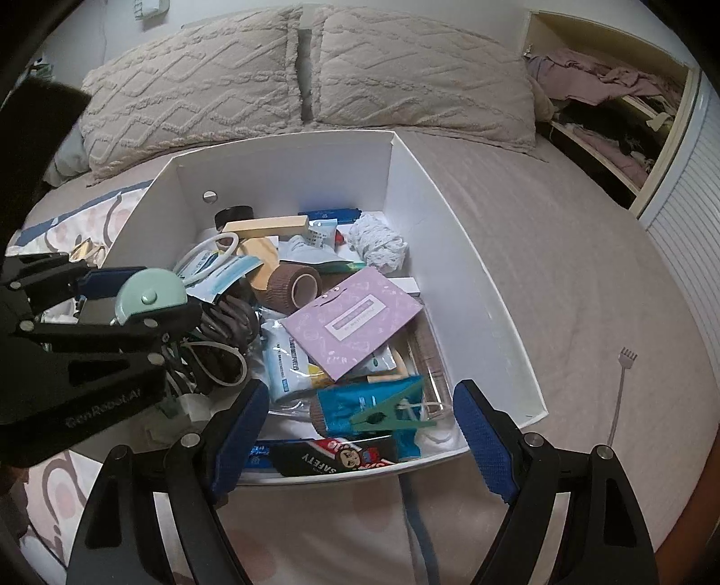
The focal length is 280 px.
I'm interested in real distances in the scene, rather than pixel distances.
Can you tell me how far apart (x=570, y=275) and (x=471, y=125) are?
1.667 feet

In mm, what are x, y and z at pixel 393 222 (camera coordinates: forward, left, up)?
(313, -35, 102)

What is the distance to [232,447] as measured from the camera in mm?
72

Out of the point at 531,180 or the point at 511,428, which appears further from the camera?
the point at 531,180

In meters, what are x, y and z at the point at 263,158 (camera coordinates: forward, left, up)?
(0.262, 0.111, 0.169)

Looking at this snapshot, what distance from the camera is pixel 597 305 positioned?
304 mm

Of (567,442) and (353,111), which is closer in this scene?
(567,442)

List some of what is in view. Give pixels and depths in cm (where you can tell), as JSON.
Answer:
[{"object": "pale bare-wood block", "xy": [266, 224], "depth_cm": 26.4}, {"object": "matt lilac paper card", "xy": [353, 322], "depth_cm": 20.8}, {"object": "glossy black printed lighter", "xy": [335, 456], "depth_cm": 15.2}, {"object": "matt white cardboard box", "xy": [464, 270], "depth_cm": 16.8}, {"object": "rough brown crepe bandage roll", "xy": [294, 282], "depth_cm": 20.9}, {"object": "pillows", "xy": [419, 72]}]

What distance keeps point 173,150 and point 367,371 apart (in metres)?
0.73

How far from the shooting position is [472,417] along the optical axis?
0.299ft

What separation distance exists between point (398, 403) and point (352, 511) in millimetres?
89

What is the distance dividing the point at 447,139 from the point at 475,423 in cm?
70.6

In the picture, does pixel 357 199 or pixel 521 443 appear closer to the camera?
pixel 521 443

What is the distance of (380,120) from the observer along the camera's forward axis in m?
0.56

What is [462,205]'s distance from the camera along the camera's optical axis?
1.311 ft

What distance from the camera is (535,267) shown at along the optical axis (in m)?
0.33

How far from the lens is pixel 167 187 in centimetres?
22.3

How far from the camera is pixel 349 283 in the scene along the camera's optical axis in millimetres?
233
